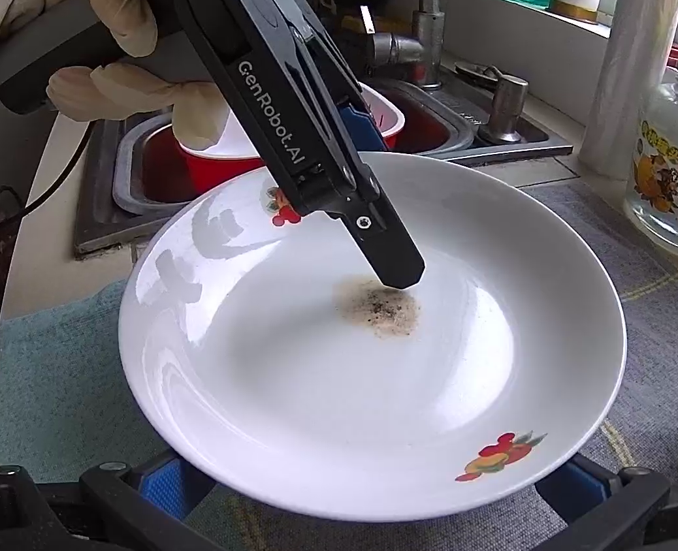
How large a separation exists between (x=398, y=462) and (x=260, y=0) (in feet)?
0.496

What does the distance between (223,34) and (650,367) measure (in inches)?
9.83

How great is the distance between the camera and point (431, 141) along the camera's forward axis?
43.1cm

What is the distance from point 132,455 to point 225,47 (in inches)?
6.44

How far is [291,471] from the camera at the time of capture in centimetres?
11.9

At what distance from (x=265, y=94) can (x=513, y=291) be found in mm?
118

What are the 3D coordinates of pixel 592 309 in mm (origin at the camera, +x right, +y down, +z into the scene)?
(87, 10, 150)

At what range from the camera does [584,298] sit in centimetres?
15.7

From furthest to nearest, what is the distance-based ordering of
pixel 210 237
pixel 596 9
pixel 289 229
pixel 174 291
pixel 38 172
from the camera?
pixel 596 9 → pixel 38 172 → pixel 289 229 → pixel 210 237 → pixel 174 291

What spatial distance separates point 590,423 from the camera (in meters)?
0.108

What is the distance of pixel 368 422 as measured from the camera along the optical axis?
14.4 cm

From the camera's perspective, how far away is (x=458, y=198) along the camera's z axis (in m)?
0.209

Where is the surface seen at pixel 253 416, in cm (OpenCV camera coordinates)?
(-2.7, 4.3, 14.4)

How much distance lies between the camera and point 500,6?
53.9 centimetres

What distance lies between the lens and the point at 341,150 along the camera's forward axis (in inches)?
5.96

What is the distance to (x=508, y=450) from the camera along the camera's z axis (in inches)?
4.68

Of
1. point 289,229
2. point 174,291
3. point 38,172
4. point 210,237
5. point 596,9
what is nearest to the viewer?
point 174,291

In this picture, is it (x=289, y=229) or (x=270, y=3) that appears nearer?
(x=270, y=3)

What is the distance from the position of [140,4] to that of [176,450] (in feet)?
0.495

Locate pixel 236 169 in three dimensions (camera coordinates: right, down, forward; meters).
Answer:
(-0.078, -0.081, 0.360)

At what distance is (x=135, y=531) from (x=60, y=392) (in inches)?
7.25

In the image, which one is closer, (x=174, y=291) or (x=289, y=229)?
(x=174, y=291)

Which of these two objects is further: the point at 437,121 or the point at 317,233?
the point at 437,121
